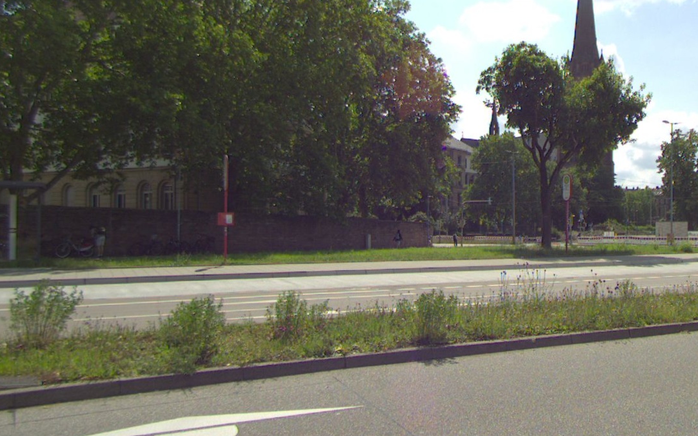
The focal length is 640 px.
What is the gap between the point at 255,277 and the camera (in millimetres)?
18690

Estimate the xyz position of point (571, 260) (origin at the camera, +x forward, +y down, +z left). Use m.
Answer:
(24.21, 1.60, -8.82)

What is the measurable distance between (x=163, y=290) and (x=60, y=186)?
47187 mm

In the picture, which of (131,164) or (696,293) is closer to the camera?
(696,293)

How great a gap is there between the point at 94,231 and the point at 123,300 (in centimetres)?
1942

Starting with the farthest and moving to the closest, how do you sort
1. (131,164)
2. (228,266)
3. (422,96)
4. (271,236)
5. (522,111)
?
1. (131,164)
2. (422,96)
3. (271,236)
4. (522,111)
5. (228,266)

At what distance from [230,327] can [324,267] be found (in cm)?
1281

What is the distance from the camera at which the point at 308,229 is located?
43.4 m

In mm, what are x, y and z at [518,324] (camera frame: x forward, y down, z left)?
(7628, 1268, -2096)

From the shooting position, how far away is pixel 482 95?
34.0m

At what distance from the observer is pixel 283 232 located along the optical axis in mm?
41478

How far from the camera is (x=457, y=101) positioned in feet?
152

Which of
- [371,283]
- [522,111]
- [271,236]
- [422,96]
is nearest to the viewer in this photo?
[371,283]

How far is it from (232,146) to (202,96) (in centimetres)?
302

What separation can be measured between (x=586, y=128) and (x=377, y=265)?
52.5ft

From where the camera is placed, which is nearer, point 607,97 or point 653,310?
point 653,310

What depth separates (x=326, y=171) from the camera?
3831 centimetres

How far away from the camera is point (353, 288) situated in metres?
15.2

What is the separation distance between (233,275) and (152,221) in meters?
16.7

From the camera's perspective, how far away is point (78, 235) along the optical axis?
3148 centimetres

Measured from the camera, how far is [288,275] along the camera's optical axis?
62.7 ft

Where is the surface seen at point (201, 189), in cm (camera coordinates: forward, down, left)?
(5264, -212, 1144)

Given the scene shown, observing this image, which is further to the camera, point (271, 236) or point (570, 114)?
point (271, 236)
